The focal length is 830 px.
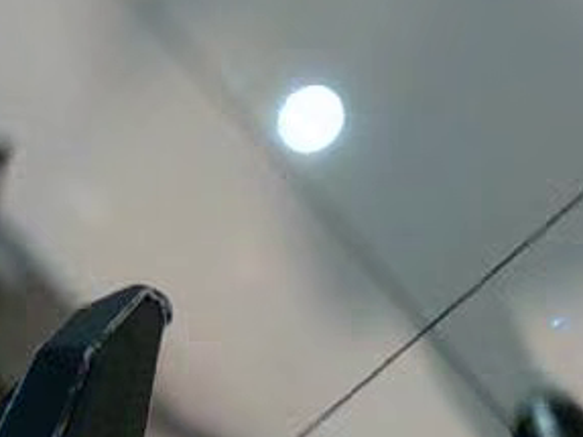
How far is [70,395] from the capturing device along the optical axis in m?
0.082

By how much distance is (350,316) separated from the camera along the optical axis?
68.8 centimetres

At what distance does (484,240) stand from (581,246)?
7.9 cm

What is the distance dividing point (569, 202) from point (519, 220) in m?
0.044

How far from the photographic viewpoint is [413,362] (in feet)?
2.231

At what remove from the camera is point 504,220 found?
0.665 metres

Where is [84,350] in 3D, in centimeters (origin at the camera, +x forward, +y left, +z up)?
(8.9, 2.2, -1.4)

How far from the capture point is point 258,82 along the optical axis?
2.303 feet

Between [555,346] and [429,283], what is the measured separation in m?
0.115

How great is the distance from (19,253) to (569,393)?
19.30 inches

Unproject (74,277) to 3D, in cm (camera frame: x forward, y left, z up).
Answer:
(73.6, 18.9, -5.1)

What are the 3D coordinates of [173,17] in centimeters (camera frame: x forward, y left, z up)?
(72.3, 10.2, 17.5)

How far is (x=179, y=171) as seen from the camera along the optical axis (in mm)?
715

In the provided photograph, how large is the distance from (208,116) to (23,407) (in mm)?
639

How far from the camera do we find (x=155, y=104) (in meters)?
0.723

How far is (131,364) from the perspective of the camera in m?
0.099

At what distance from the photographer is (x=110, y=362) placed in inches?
3.63
